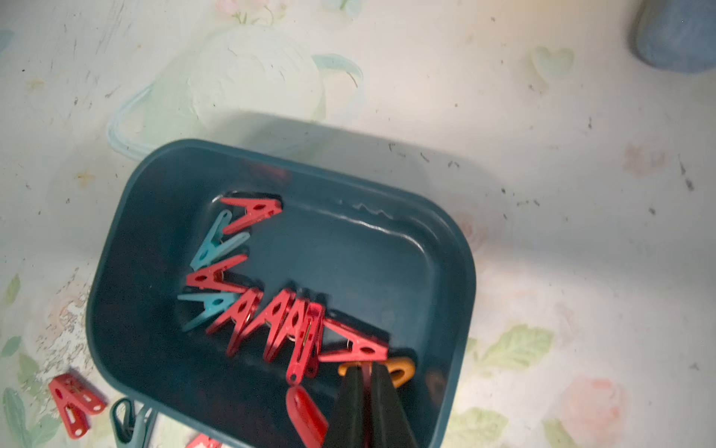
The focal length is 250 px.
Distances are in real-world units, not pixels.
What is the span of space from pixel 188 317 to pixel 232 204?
4.10 inches

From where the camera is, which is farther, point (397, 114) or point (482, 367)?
point (397, 114)

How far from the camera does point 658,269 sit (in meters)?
0.188

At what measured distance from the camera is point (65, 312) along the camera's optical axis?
25.7cm

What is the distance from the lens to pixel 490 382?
0.195m

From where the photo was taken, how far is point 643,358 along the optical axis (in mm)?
183

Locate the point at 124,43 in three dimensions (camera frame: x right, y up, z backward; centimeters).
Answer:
(-26.9, 20.0, -28.5)

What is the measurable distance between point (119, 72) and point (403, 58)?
0.315 metres

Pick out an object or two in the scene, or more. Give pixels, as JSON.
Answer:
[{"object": "red clothespin", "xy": [306, 419]}]

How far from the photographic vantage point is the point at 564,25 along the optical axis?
0.217 m

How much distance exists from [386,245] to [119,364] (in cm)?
21.0

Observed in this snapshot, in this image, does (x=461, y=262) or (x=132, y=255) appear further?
(x=132, y=255)

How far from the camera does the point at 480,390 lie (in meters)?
0.195

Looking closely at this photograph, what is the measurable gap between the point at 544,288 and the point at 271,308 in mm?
220

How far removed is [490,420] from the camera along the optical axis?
19.2cm

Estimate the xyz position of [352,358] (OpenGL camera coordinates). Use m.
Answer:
(-0.007, -0.092, -0.198)

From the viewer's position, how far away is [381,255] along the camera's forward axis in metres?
0.213
